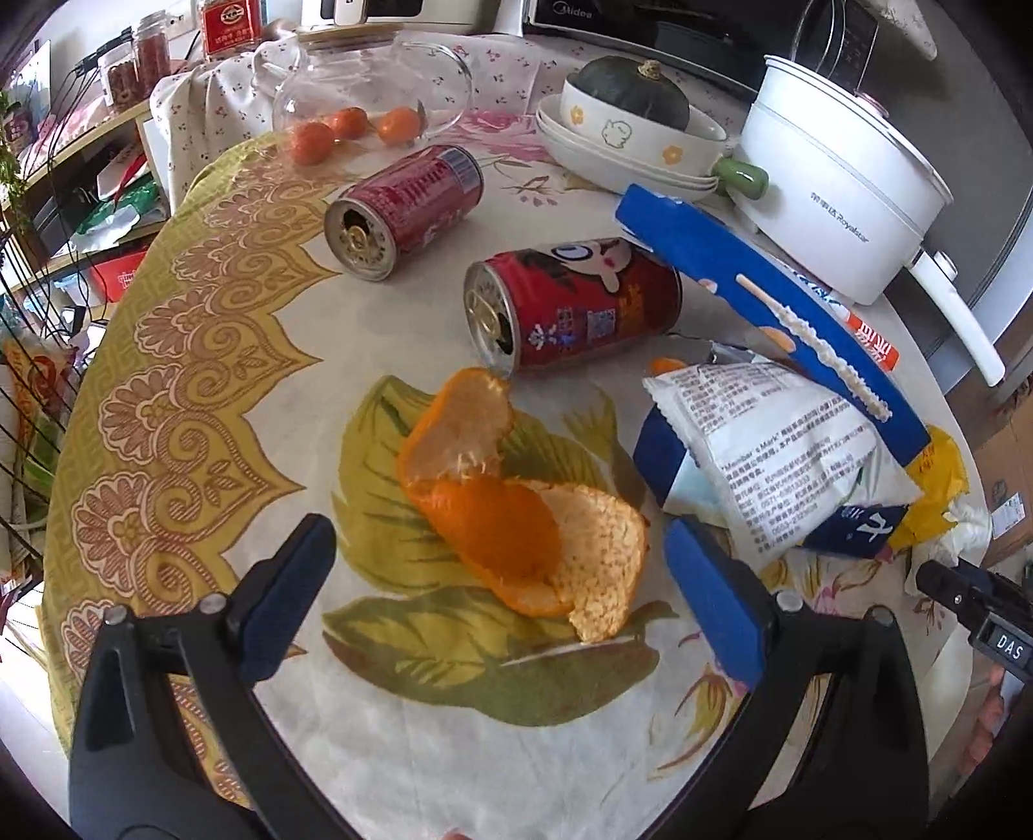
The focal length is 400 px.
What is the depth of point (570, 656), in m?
0.113
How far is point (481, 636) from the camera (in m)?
0.114
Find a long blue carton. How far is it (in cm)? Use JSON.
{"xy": [775, 304], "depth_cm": 11.5}
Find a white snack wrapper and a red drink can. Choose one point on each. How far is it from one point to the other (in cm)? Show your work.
White snack wrapper: at (782, 452), depth: about 9.8 cm
Red drink can: at (582, 310), depth: about 13.9 cm
Offset in the image plane: about 7.5 cm
Depth offset = 13.9 - 9.8 = 4.1 cm
Total distance = sqrt(offset in the image plane^2 + depth offset^2) = sqrt(7.5^2 + 4.1^2) = 8.5 cm
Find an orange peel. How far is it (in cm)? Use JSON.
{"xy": [517, 510], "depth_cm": 11.7}
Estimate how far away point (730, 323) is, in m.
0.213
